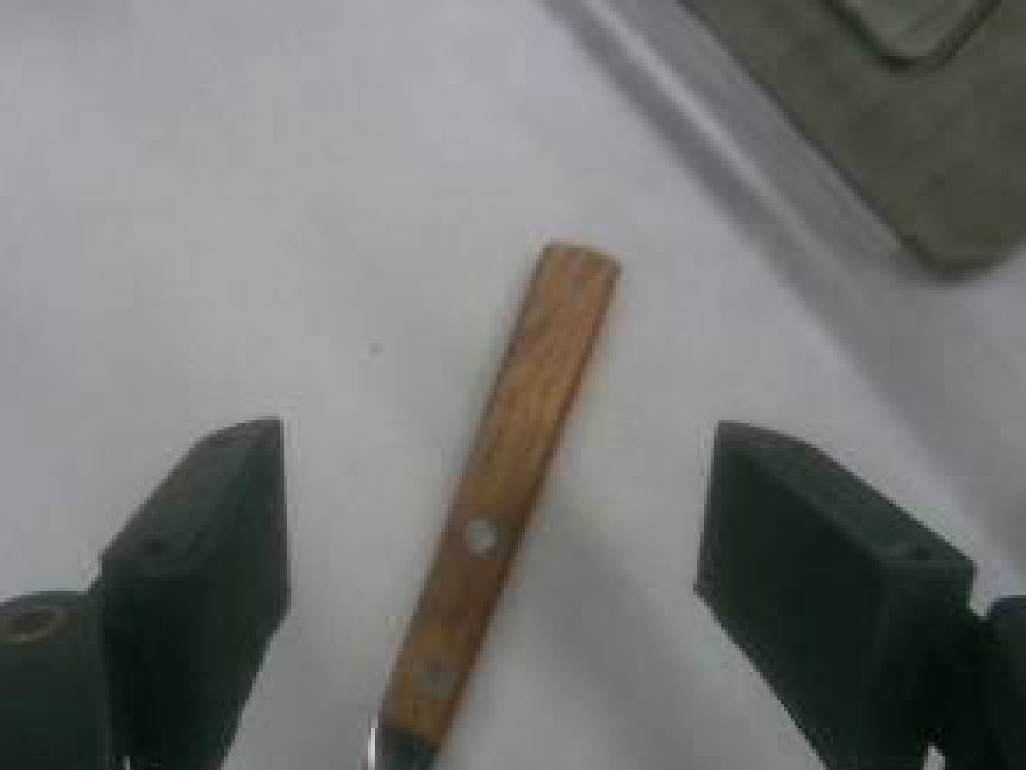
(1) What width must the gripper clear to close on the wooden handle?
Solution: 1.3 centimetres
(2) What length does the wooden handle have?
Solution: 9.7 centimetres
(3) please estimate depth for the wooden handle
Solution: 15.0 centimetres
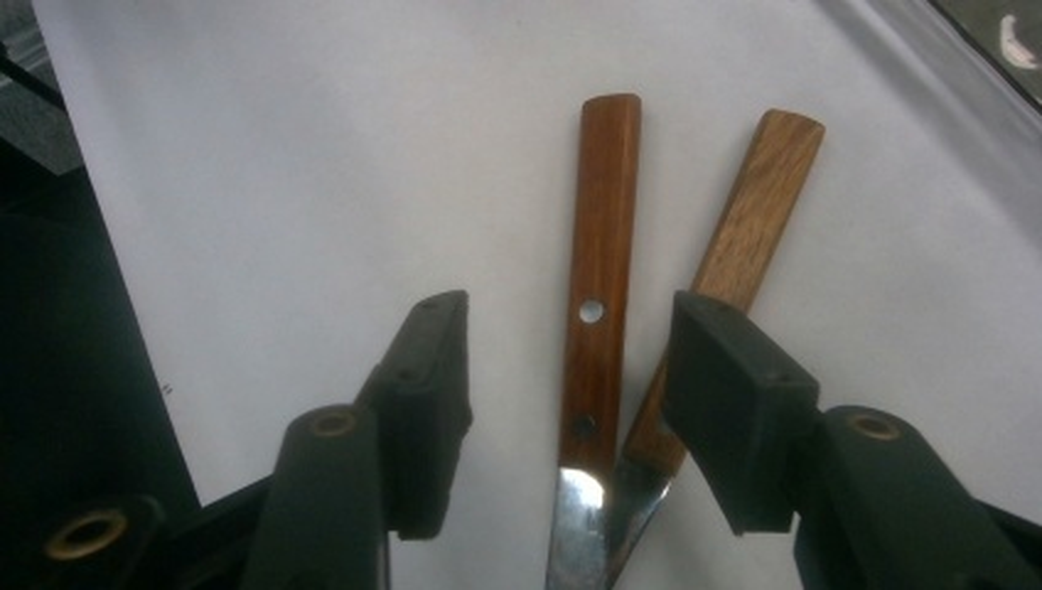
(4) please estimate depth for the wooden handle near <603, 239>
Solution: 13.4 centimetres
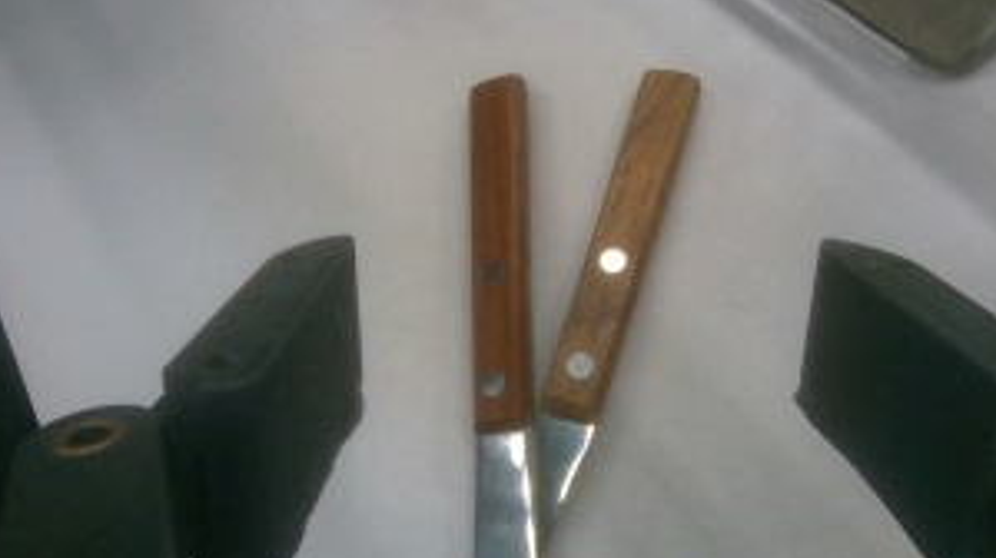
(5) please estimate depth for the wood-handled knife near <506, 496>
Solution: 15.0 centimetres
